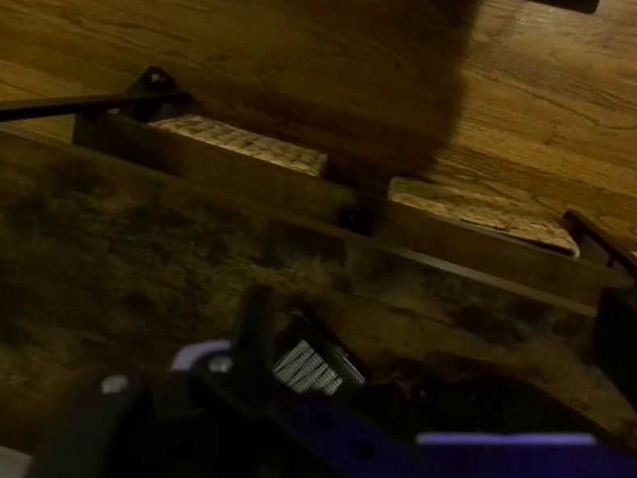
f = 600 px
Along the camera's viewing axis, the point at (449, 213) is 100.1 cm out.
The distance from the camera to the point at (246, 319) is 13.2 cm.
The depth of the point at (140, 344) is 61.0 cm.
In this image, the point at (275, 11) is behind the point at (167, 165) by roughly 32.2 cm.
